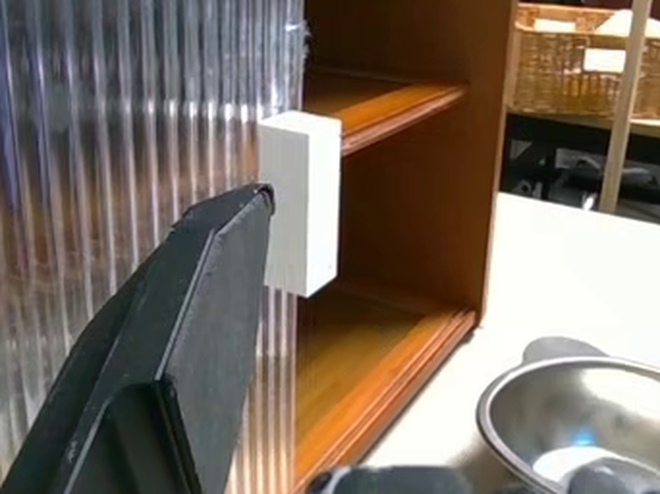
* **the spot at x=456, y=43 distance from viewpoint:** 44.7 cm
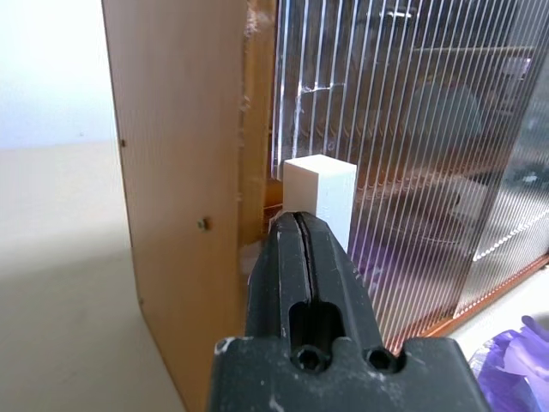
* **the spot at x=284, y=245 distance from viewpoint:** 8.1 cm
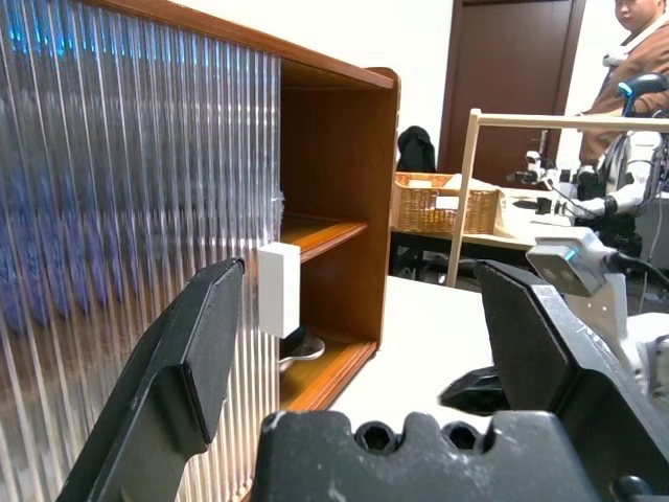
* **the spot at x=30, y=38 distance from viewpoint:** 15.0 cm
